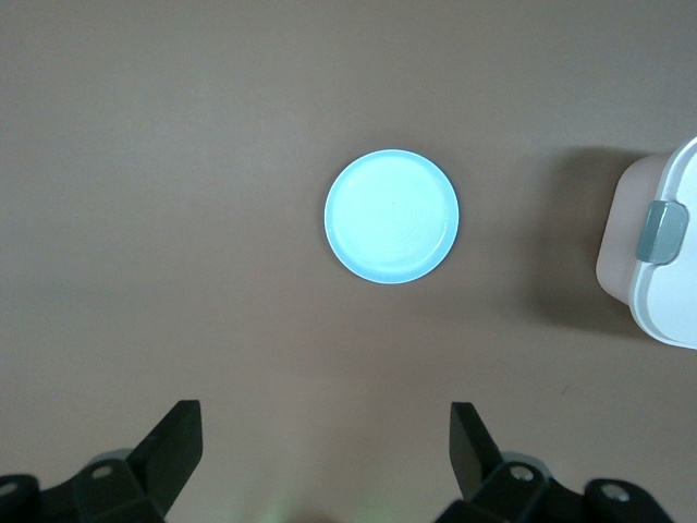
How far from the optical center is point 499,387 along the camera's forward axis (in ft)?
2.106

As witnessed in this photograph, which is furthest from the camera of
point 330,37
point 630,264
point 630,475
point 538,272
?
point 630,475

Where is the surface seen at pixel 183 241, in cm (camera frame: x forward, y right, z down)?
(62.8, -25.1, -3.7)

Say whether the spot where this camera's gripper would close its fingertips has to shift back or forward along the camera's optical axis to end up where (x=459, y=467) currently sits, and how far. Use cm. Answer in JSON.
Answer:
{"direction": "back", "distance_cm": 2.9}

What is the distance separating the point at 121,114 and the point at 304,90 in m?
0.266

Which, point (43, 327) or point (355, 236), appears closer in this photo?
point (355, 236)

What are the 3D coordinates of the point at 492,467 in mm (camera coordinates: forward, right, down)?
(114, 38, 55)

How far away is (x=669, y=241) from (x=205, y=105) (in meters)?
0.593

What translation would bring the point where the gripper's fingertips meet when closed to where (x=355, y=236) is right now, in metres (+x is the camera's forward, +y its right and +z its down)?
(0.441, 0.015, -0.104)

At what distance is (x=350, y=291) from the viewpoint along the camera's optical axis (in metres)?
0.627

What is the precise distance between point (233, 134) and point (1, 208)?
1.245 feet

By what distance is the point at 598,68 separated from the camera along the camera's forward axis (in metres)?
0.551

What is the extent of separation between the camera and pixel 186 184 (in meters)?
0.612

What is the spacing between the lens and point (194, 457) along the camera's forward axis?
145mm

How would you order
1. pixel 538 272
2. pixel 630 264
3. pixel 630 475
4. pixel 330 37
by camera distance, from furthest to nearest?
pixel 630 475 → pixel 538 272 → pixel 330 37 → pixel 630 264

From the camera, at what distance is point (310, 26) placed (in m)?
0.563

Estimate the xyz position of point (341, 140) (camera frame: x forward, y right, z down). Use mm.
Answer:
(588, -15, -176)

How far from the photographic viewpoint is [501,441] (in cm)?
65.8

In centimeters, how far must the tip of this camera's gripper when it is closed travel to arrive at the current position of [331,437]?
55.2

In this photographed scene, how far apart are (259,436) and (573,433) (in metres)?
0.493

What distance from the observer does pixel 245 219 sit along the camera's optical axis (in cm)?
61.7

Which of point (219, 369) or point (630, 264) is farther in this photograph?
point (219, 369)

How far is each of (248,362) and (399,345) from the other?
23.5 cm

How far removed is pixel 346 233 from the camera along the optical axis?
1.983 ft

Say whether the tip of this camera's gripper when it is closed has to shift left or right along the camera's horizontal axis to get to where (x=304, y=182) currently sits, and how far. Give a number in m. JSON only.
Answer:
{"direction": "left", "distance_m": 0.057}

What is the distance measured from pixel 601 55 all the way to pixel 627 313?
0.358 metres
